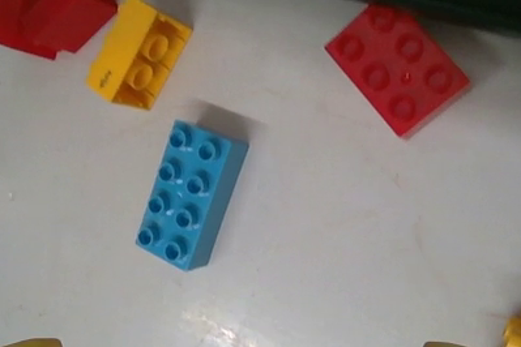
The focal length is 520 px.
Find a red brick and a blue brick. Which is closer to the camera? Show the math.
Red brick: at (397, 65), depth ~ 19.2 cm
Blue brick: at (192, 193), depth ~ 22.8 cm
Compare the depths: 19.2 < 22.8
Closer: red brick
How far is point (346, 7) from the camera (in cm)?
22.0
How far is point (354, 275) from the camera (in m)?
0.22
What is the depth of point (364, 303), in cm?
21.7
